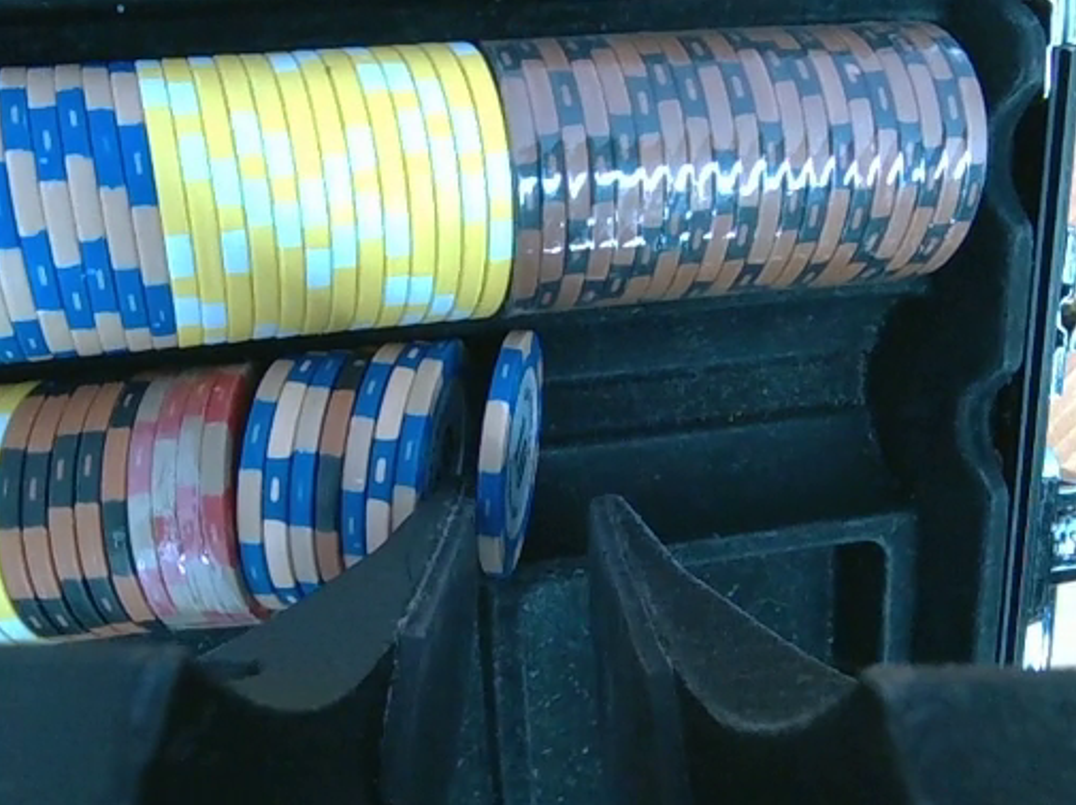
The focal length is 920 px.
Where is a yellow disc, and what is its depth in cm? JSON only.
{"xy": [150, 75], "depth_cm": 11.6}
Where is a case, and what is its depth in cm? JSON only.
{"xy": [802, 469], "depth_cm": 17.4}
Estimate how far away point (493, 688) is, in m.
0.181
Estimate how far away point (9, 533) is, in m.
0.120
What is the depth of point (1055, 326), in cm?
14.6
